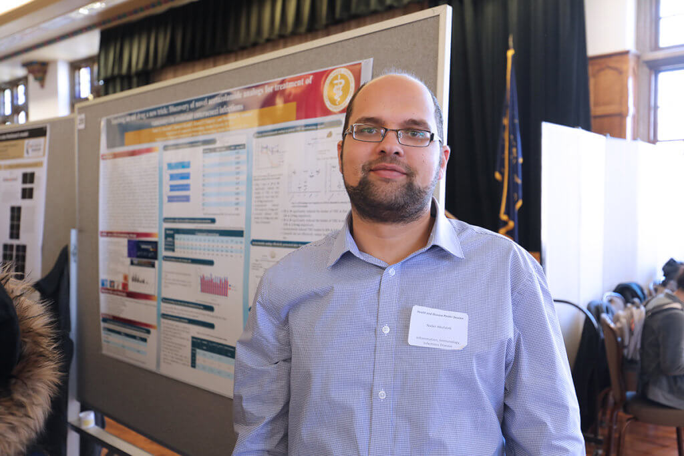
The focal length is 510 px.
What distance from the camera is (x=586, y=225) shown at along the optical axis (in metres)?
3.57

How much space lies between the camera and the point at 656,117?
15.6 feet

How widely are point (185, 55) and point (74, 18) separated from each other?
125 cm

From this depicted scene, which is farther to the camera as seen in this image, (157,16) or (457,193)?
(157,16)

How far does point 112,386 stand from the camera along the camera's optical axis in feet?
7.97

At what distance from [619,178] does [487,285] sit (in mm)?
3652

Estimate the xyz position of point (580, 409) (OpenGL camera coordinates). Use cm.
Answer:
(150, -114, -319)

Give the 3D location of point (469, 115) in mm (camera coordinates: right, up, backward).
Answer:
(1198, 1051, -4750)

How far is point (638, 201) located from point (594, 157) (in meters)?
0.96

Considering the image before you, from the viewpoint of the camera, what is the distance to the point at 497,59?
454 centimetres

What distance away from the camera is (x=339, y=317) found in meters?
1.08

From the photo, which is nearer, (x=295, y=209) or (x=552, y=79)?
(x=295, y=209)

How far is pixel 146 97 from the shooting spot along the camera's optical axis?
2.21m

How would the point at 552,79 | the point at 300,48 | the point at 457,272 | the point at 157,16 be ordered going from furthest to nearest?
the point at 157,16
the point at 552,79
the point at 300,48
the point at 457,272

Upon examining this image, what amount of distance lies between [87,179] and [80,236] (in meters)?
0.30

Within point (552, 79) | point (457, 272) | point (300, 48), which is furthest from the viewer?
point (552, 79)

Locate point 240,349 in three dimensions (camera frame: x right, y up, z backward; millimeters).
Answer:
(-238, -286, -1194)

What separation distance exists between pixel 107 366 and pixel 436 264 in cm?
201

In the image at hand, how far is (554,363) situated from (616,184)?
11.9 ft

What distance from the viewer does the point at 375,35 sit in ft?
4.84

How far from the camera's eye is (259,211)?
5.84ft

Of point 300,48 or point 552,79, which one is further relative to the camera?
point 552,79

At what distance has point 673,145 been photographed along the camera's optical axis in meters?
4.69
